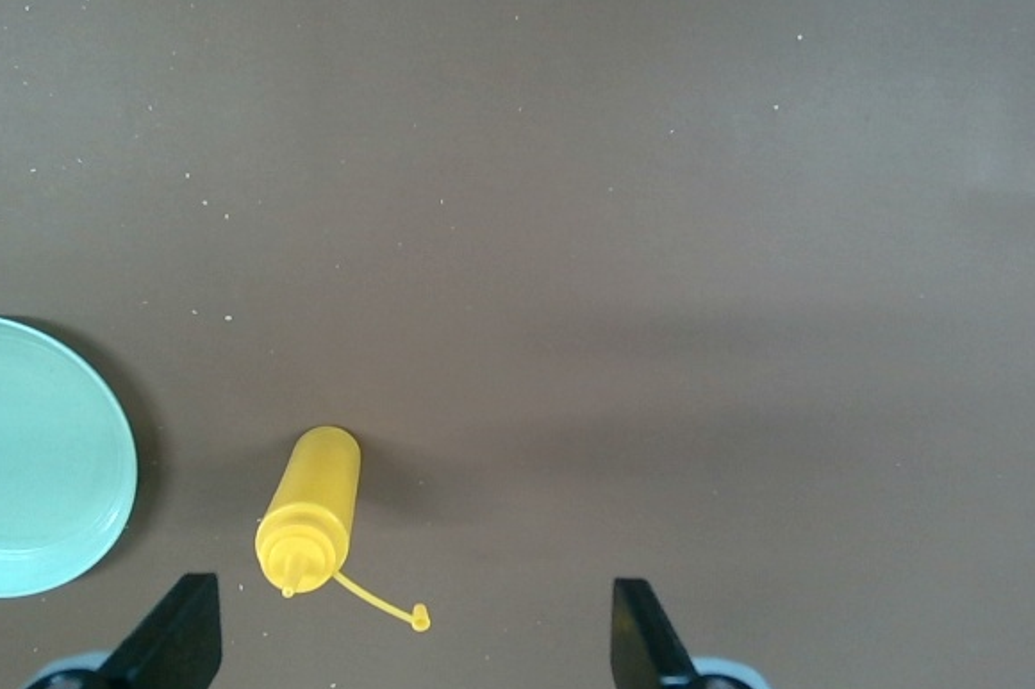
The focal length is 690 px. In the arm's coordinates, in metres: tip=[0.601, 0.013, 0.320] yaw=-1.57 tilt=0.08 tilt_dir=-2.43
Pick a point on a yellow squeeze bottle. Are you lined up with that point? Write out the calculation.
Yellow squeeze bottle: pixel (307, 523)
Spot straight below the gripper: (423, 349)
Gap right in the image ≈ -0.061 m
Gap up in the image ≈ -0.064 m
Image right, in the arm's axes = (cos(yaw), sin(yaw)) = (cos(-1.57), sin(-1.57)) = (0.001, -1.000)
Image up, in the arm's axes = (-sin(yaw), cos(yaw)) = (1.000, 0.001)
Move = gap right × image right + gap up × image up = -0.061 × (0.001, -1.000) + (-0.064) × (1.000, 0.001) = (-0.064, 0.061) m
Goal = tip + move = (0.601, 0.013) + (-0.064, 0.061) = (0.537, 0.074) m
Distance to move = √((-0.064)² + 0.061²) = 0.088 m
Lined up (within 0.02 m)? 0.088 ≥ 0.02, so no
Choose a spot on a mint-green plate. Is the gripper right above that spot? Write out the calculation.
Mint-green plate: pixel (13, 447)
Spot straight below the gripper: (423, 349)
Gap right in the image ≈ -0.284 m
Gap up in the image ≈ -0.062 m
Image right, in the arm's axes = (cos(yaw), sin(yaw)) = (cos(-1.57), sin(-1.57)) = (0.001, -1.000)
Image up, in the arm's axes = (-sin(yaw), cos(yaw)) = (1.000, 0.001)
Move = gap right × image right + gap up × image up = -0.284 × (0.001, -1.000) + (-0.062) × (1.000, 0.001) = (-0.062, 0.284) m
Goal = tip + move = (0.601, 0.013) + (-0.062, 0.284) = (0.539, 0.297) m
Distance to move = √((-0.062)² + 0.284²) = 0.291 m
Lined up (within 0.02 m)? 0.291 ≥ 0.02, so no
